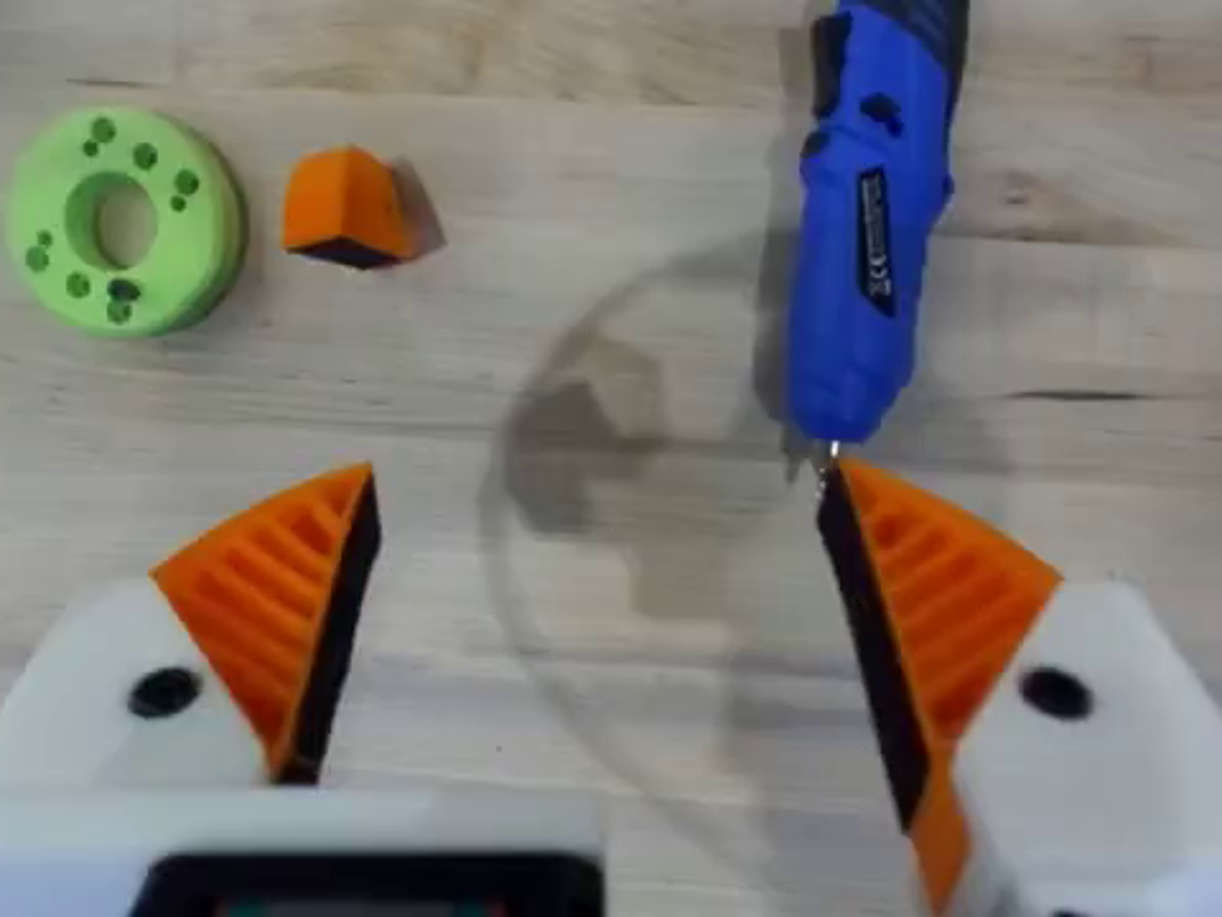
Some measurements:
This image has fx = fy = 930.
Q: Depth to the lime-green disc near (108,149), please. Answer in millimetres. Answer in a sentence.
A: The estimated depth of the lime-green disc near (108,149) from the camera is 359 mm.
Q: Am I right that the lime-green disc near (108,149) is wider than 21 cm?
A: no
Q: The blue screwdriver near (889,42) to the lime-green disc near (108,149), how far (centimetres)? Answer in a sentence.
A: The blue screwdriver near (889,42) and the lime-green disc near (108,149) are 29.2 cm apart.
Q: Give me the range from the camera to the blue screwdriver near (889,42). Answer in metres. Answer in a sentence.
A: The camera sees the blue screwdriver near (889,42) at a depth of 0.320 m.
